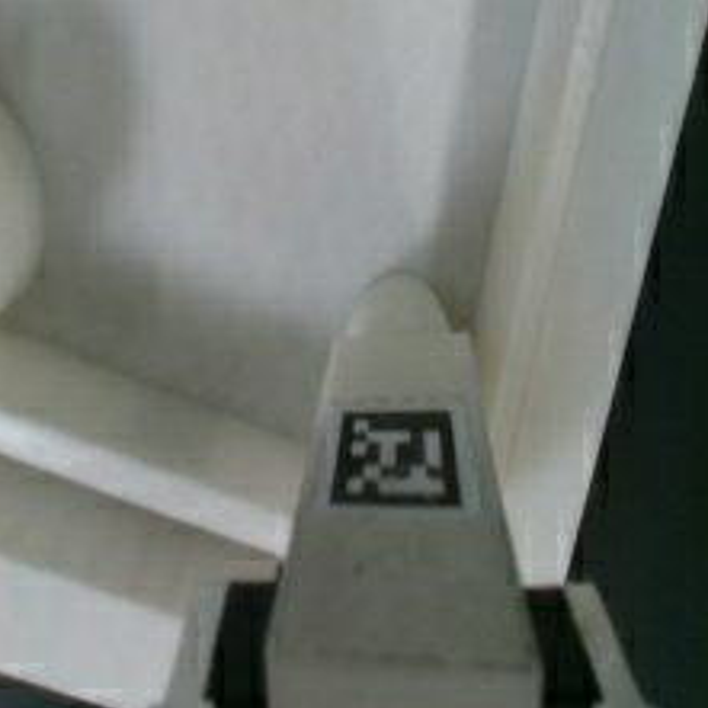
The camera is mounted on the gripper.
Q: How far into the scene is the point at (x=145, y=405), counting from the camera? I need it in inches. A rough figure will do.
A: 5 in
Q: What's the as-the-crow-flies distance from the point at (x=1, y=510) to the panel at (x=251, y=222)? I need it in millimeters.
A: 74 mm
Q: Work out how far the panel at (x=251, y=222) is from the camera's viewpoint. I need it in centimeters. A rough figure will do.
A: 14 cm
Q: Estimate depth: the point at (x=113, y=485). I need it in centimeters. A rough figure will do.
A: 12 cm
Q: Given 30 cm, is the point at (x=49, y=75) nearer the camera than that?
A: yes
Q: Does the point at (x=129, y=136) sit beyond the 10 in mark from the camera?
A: no
